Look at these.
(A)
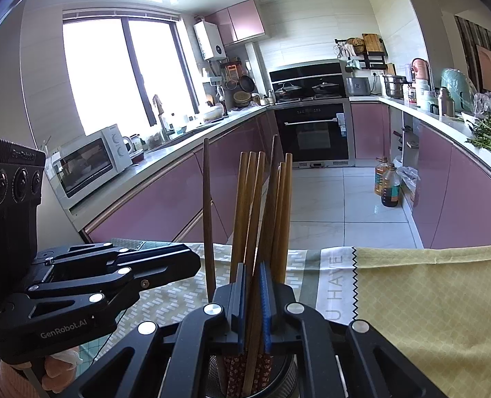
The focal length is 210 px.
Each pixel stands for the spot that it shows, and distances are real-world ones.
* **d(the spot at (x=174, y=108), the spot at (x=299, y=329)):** 2.165 meters
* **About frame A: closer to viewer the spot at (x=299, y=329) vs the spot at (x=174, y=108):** the spot at (x=299, y=329)
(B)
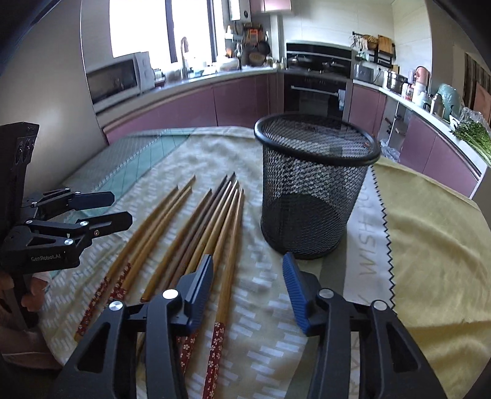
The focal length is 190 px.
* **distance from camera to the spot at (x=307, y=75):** 1.629 meters
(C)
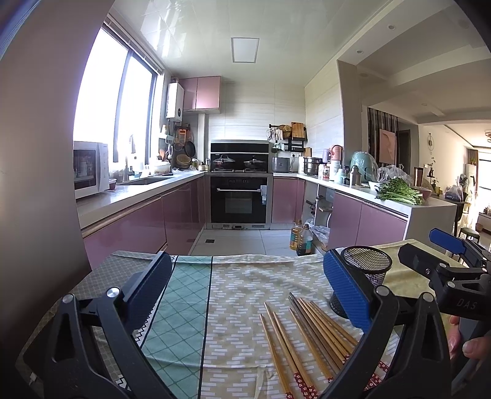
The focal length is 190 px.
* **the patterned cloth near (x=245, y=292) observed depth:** 0.288 meters
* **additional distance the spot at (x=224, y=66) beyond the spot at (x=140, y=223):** 1.299 meters
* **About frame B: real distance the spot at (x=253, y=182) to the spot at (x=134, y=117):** 0.642 meters
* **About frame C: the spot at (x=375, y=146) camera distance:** 2.867 meters
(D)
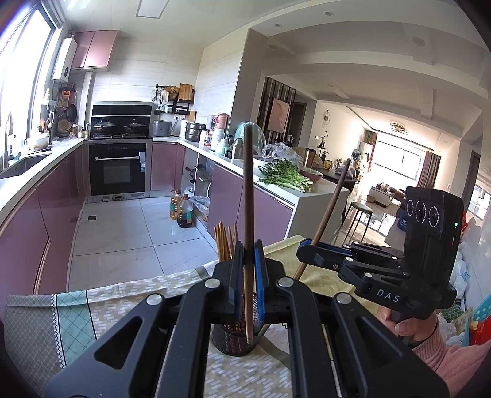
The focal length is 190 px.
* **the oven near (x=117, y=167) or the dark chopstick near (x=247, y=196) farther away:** the oven
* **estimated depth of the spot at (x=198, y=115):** 2.341 meters
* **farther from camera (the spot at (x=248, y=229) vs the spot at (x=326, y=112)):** the spot at (x=326, y=112)
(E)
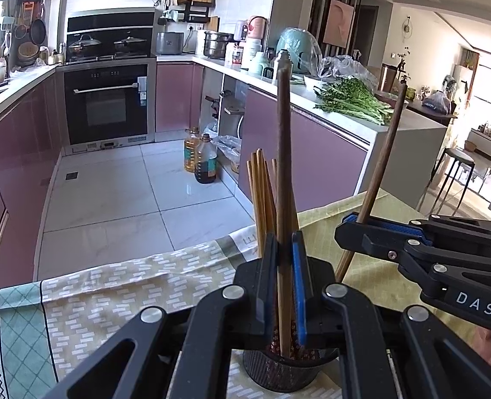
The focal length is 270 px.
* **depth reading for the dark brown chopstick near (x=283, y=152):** 0.115 meters
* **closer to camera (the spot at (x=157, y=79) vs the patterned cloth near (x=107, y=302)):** the patterned cloth near (x=107, y=302)
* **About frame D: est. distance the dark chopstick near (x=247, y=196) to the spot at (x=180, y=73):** 2.915 meters
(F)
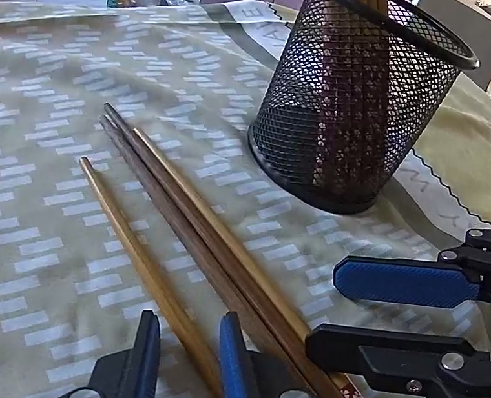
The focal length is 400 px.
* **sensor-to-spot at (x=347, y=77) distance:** 0.151 meters
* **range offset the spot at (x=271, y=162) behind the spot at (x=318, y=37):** 0.039 meters
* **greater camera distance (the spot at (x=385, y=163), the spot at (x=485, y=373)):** the spot at (x=385, y=163)
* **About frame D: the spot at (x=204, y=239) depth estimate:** 1.691 meters
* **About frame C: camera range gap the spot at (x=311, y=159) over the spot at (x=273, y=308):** 1.850 meters
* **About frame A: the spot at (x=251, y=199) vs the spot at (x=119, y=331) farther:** the spot at (x=119, y=331)
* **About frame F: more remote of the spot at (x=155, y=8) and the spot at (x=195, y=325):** the spot at (x=155, y=8)
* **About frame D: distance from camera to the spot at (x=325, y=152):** 4.539 meters
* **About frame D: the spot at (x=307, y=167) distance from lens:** 1.247 meters
